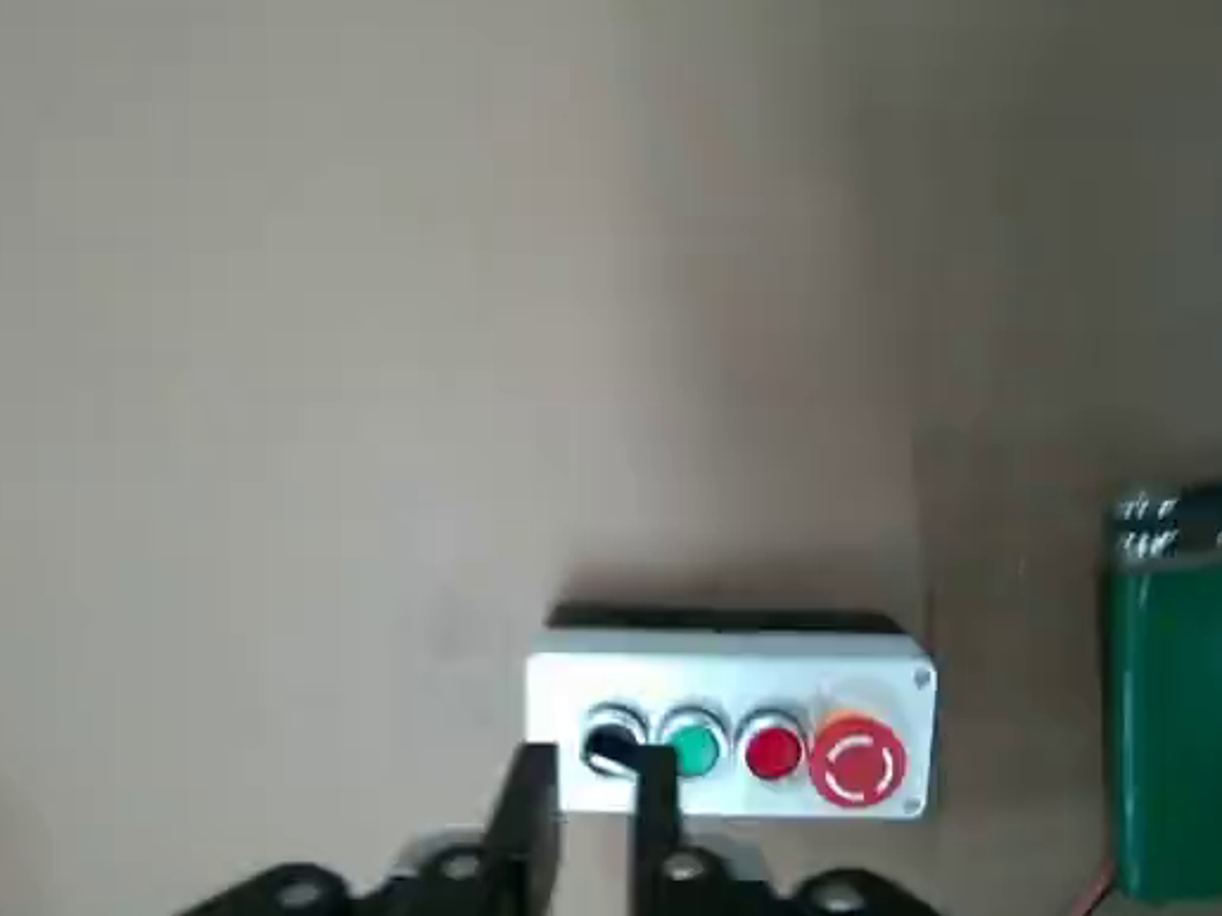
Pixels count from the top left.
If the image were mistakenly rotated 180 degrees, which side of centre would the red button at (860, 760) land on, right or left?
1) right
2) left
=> 2
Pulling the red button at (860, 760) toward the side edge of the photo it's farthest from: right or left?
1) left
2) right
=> 1
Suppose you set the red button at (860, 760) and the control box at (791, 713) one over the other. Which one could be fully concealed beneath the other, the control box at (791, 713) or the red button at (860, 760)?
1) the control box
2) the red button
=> 2
